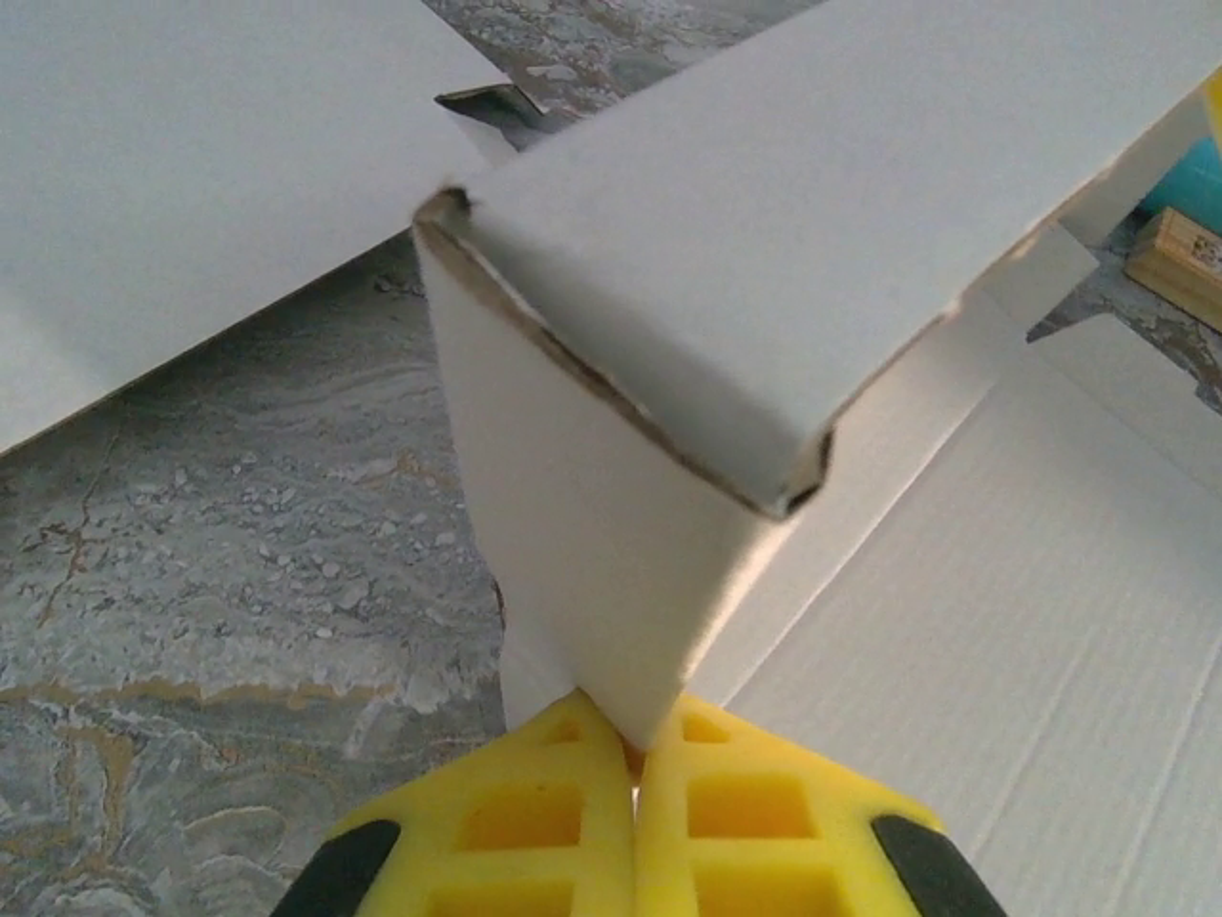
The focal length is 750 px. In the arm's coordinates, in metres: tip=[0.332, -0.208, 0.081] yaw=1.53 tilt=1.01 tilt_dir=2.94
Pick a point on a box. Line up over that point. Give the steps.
Box: pixel (783, 476)
Spot straight below the gripper: (630, 741)
Offset right in the picture ≈ -0.005 m (measured parallel to the ground, though from here the point appears right of the landing spot)
Offset up in the picture ≈ 0.004 m
Picture right, in the arm's axes = (cos(yaw), sin(yaw)) = (cos(1.53), sin(1.53)) = (0.041, 0.999)
Picture up, in the arm's axes = (-sin(yaw), cos(yaw)) = (-0.999, 0.041)
Move = offset right × picture right + offset up × picture up = -0.005 × (0.041, 0.999) + 0.004 × (-0.999, 0.041) = (-0.004, -0.005) m
New position = tip + move = (0.332, -0.208) + (-0.004, -0.005) = (0.328, -0.213) m
Distance to move = √((-0.004)² + (-0.005)²) = 0.006 m
Lined up before moving (within 0.02 m)? 0.006 < 0.02, so yes
